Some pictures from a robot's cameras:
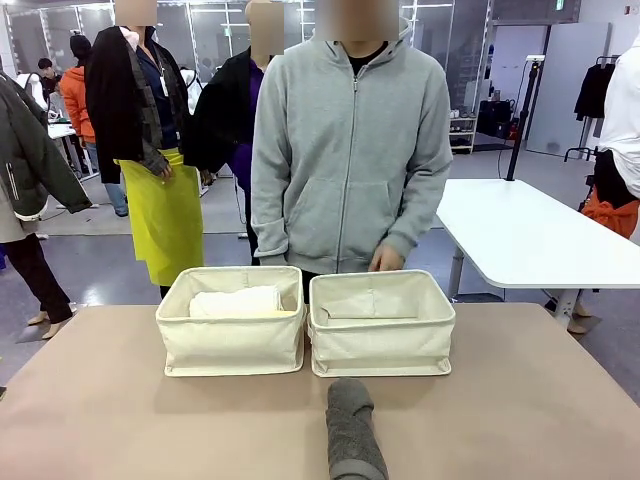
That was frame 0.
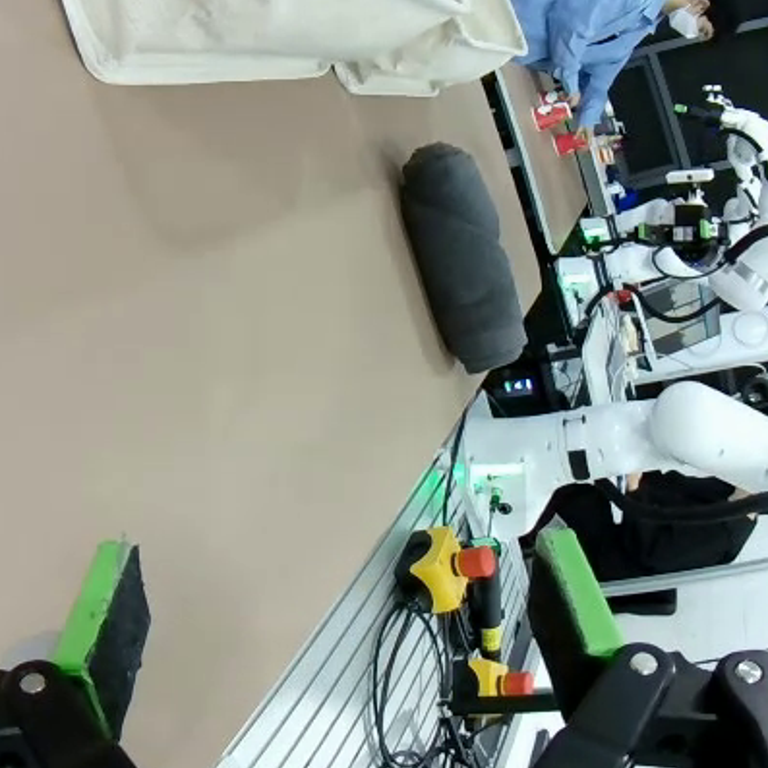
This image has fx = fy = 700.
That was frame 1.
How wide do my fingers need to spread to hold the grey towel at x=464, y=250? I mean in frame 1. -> approximately 80 mm
